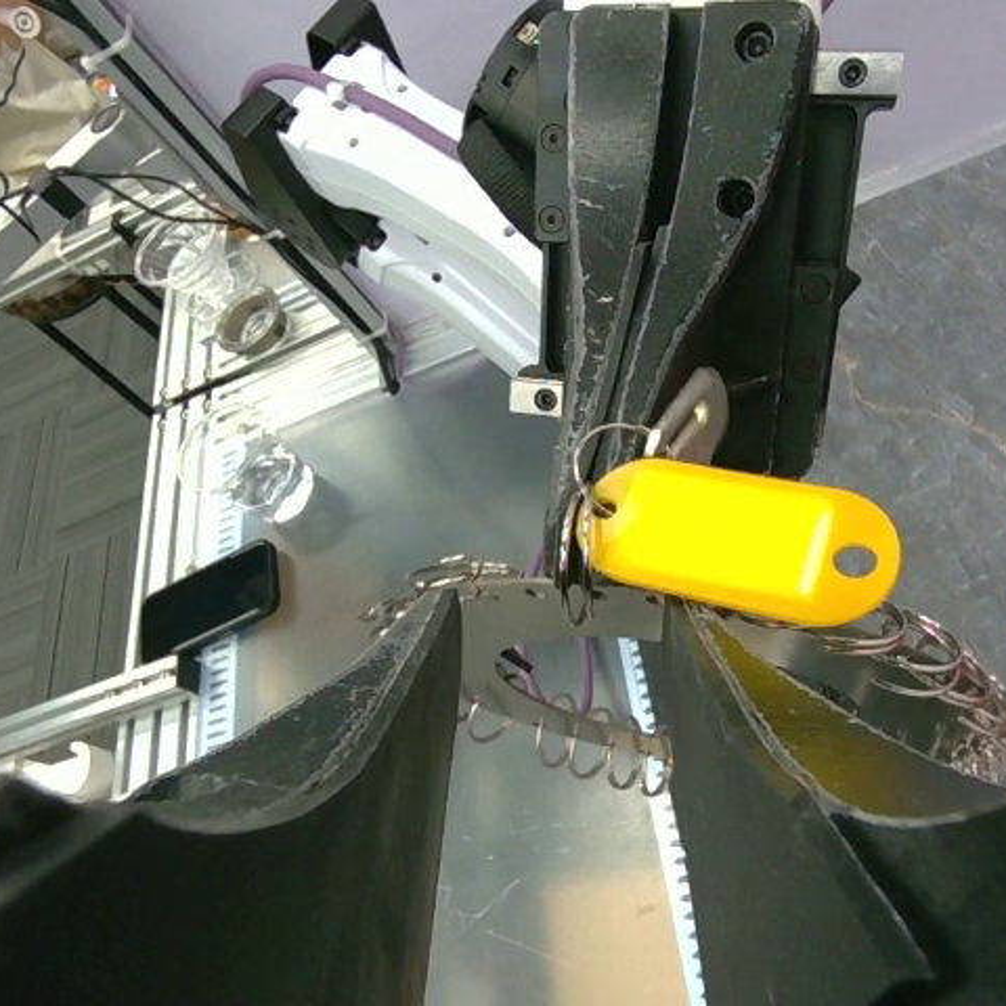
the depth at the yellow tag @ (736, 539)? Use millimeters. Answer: 133 millimeters
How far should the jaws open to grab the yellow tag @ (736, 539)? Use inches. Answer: 0.8 inches
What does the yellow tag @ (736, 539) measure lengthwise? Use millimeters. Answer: 49 millimeters
